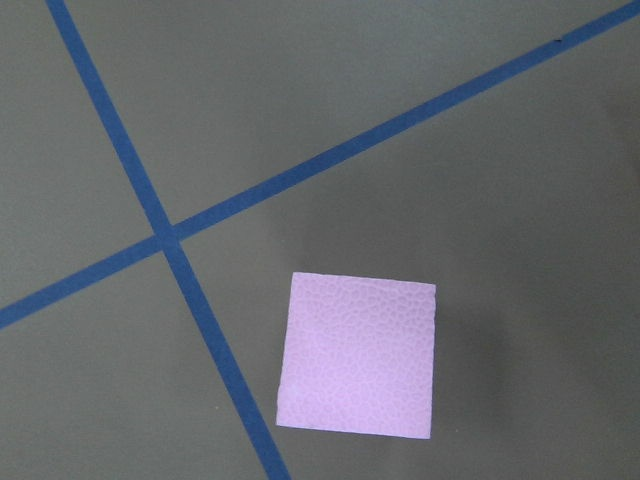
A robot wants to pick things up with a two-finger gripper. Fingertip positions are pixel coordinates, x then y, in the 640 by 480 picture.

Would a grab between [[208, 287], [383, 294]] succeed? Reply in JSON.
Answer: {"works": false, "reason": "finger_hits_object"}

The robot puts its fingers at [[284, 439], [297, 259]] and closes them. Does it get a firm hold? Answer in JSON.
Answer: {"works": true}

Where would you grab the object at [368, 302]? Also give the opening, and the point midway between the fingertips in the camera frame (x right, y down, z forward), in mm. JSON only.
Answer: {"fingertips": [[261, 342], [440, 358]], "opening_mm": 81, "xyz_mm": [14, 49, 211]}

